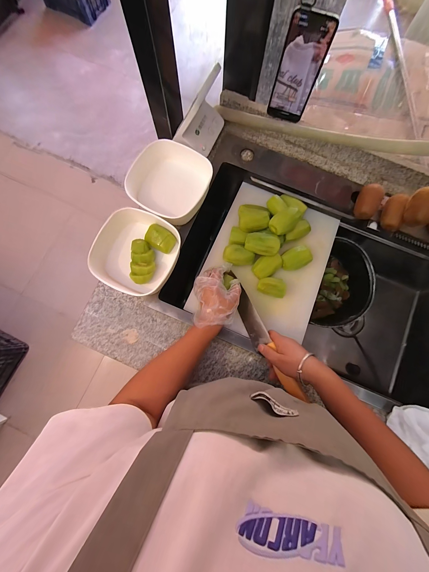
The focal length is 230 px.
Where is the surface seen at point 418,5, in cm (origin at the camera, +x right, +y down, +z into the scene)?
(137.4, -188.8, 153.4)

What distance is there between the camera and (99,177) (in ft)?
4.62

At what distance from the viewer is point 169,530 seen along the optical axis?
5.83 inches

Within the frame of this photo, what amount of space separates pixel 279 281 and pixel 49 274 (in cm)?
140.5

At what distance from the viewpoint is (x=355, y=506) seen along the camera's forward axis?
174mm

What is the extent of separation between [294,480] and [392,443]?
0.22 meters

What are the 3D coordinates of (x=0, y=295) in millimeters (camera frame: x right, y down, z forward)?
(-1203, 52, 1282)

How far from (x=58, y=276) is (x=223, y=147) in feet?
4.18

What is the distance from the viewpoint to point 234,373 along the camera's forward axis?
0.47 m

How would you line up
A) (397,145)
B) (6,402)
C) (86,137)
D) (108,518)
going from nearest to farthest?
(108,518) → (397,145) → (6,402) → (86,137)

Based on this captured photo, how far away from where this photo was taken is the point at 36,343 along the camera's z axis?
129.7cm

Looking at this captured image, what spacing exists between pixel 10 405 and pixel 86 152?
57.23 inches

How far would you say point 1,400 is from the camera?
3.806ft

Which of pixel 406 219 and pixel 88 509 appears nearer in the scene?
pixel 88 509

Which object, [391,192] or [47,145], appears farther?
[47,145]

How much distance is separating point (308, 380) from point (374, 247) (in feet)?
1.74

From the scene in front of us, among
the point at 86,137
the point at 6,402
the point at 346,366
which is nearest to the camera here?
the point at 346,366

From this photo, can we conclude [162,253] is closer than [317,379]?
No

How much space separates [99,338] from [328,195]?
0.61 metres

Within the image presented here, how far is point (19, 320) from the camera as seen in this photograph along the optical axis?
1.29m

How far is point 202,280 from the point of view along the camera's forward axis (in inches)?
17.95

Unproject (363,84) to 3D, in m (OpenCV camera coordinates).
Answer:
(0.551, -0.745, 0.845)

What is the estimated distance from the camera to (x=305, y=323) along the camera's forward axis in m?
0.50
